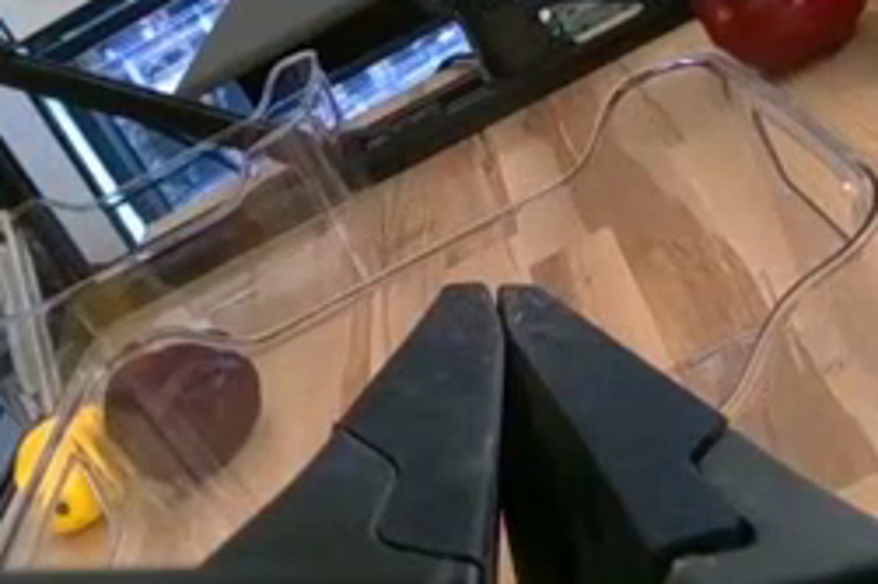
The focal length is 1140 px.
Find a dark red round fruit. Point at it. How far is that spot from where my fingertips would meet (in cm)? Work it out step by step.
Where the fingertips would meet: at (514, 337), depth: about 10.9 cm
Dark red round fruit: at (183, 396), depth: about 52.3 cm
Ahead = object depth - fingertip depth = 52.3 - 10.9 = 41.4 cm
Right of the fingertips: about -11.2 cm
Down from the fingertips: about 9.8 cm
Straight-line distance = sqrt(ahead^2 + right^2 + down^2) = sqrt(41.4^2 + (-11.2)^2 + 9.8^2) = 44.0 cm
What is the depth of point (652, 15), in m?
0.751
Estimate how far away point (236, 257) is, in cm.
80.5
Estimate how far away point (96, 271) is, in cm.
80.7
